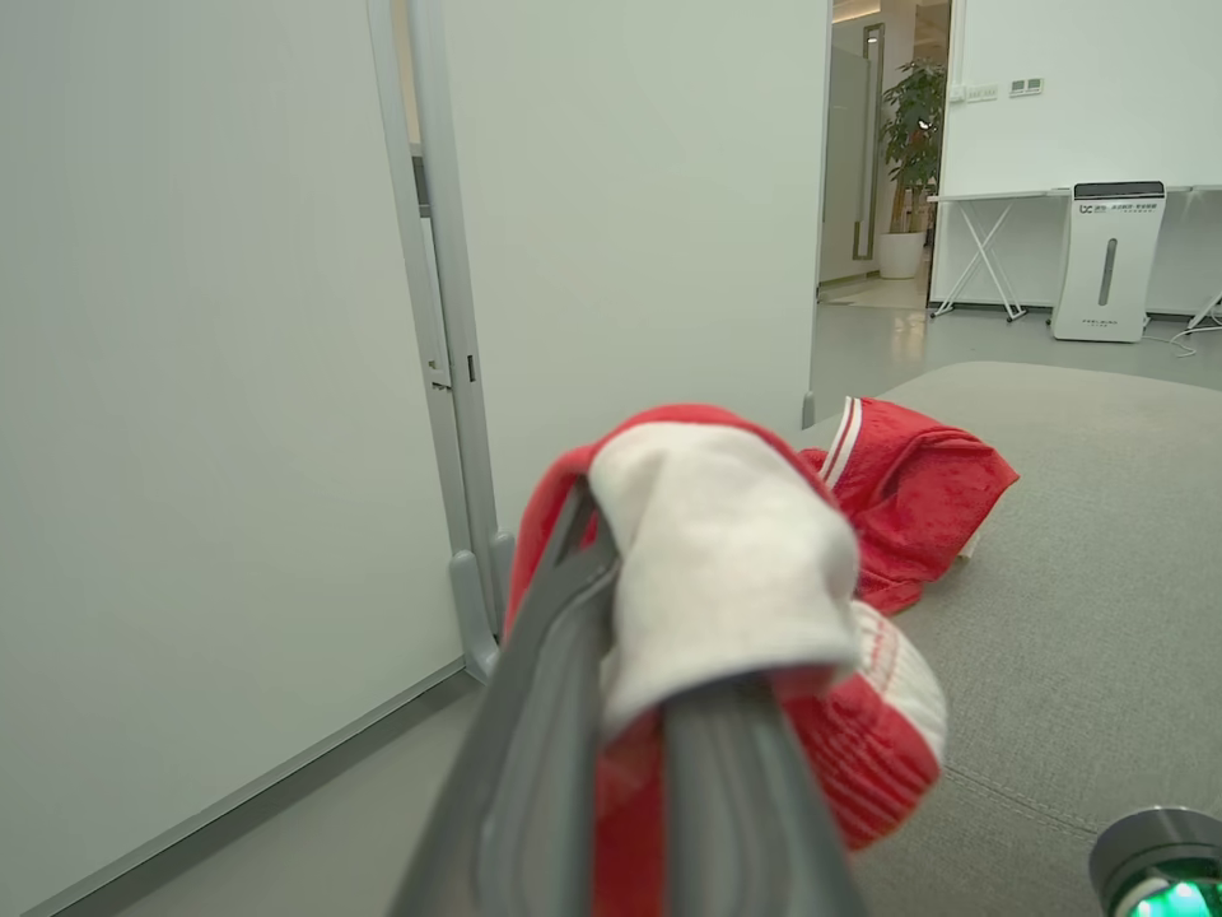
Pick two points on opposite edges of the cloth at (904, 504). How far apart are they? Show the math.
True size ≈ 12.2 cm
Edges: (832, 443), (963, 554)
Apparent size = √((963 − 832)² + (554 − 443)²) = 172 px
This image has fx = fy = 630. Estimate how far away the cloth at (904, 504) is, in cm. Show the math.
Distance = focal length × true size ÷ apparent size = 630 × 12.2 ÷ 172 = 44.7 cm
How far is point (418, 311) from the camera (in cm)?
74.8
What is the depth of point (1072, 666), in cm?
40.6
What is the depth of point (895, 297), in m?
4.377
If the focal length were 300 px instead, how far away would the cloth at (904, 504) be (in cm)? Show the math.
Distance = focal length × true size ÷ apparent size = 300 × 12.2 ÷ 172 = 21.3 cm
